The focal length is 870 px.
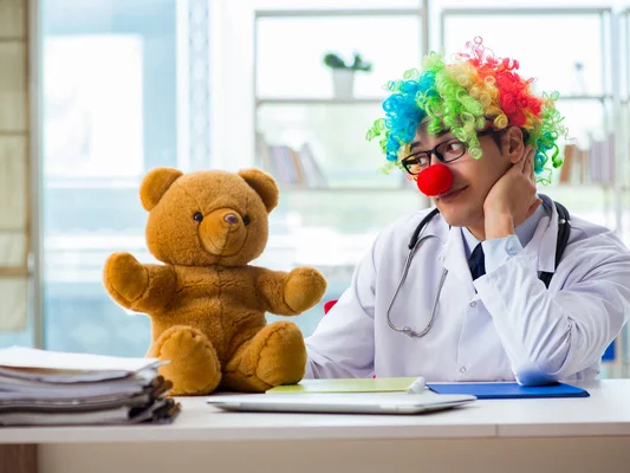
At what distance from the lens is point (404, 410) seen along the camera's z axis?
3.73ft

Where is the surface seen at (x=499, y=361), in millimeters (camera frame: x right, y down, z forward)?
(384, 259, 1813)

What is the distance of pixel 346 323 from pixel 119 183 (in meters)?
2.92

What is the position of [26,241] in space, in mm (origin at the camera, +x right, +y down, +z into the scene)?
(-1433, 26, 4337)

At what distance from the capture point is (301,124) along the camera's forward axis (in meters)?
4.11

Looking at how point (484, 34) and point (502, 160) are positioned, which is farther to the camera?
point (484, 34)

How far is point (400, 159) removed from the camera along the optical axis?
1.85 metres

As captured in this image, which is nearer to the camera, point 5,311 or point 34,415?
point 34,415

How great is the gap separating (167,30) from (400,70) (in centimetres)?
136

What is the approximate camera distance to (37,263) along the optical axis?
14.3 feet

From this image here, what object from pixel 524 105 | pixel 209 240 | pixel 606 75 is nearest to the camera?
pixel 209 240

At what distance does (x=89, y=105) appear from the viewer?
15.0 feet

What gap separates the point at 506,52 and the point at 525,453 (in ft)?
10.3

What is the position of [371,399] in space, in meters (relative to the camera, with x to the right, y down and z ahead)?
(0.08, 0.22, 1.20)

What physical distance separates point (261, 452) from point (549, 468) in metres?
0.40

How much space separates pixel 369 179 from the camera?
164 inches

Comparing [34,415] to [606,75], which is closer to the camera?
[34,415]

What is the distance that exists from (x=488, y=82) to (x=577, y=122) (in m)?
2.51

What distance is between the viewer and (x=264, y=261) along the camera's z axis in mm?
4091

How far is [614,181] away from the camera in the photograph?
4003 mm

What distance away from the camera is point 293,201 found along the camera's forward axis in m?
4.15

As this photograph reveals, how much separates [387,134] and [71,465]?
95 centimetres

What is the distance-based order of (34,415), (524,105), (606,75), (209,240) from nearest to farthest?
1. (34,415)
2. (209,240)
3. (524,105)
4. (606,75)
